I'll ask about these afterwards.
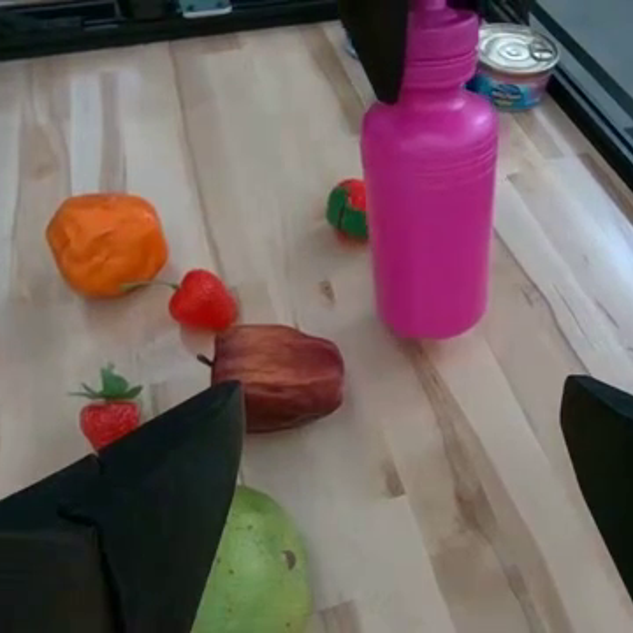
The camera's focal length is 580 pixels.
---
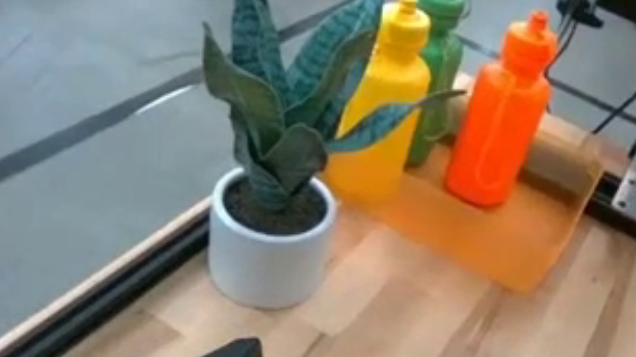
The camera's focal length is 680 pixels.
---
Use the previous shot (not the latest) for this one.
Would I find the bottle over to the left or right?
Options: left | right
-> right
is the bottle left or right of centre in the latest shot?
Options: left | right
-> right
